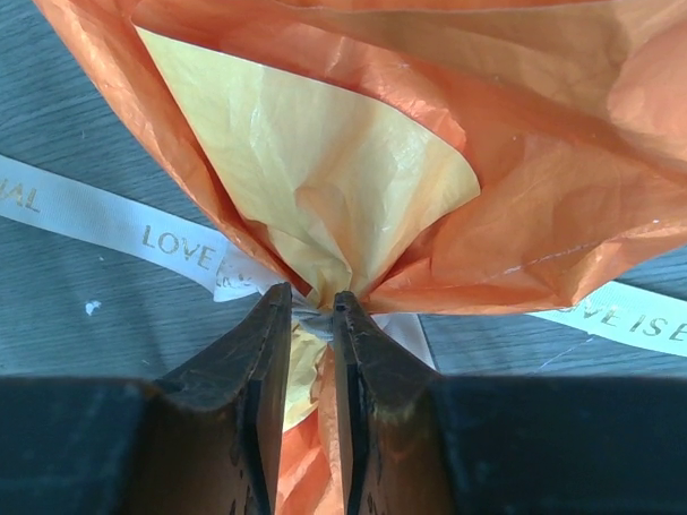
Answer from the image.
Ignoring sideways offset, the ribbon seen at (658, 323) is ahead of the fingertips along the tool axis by 1.5 cm.
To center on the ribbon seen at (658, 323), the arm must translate right.
